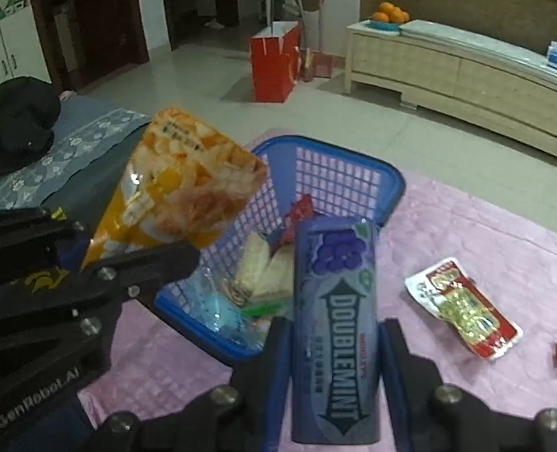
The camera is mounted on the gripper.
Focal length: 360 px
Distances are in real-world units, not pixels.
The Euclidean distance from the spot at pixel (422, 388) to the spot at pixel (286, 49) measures six feet.
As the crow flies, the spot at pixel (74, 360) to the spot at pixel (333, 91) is six feet.
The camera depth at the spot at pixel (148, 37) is eight feet.
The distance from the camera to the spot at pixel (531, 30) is four feet.
